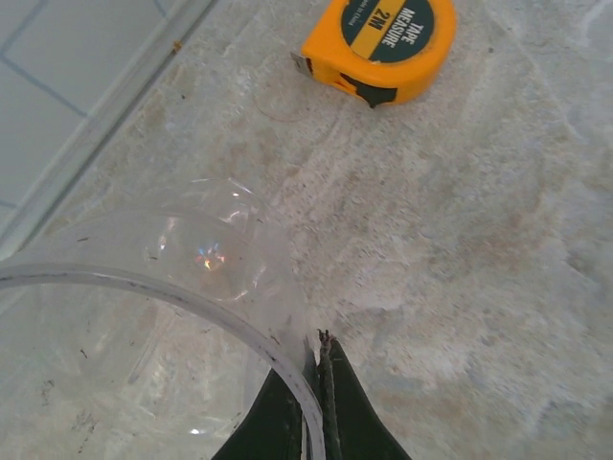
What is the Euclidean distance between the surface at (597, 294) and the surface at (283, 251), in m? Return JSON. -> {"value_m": 0.135}
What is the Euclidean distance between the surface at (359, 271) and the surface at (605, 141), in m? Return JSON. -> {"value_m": 0.126}
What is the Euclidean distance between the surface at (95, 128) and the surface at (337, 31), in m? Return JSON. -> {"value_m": 0.172}
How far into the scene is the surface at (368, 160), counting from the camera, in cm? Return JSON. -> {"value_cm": 17.5}
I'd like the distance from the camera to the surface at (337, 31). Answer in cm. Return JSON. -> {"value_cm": 16.5}
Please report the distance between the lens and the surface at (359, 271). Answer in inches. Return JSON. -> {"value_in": 6.5}
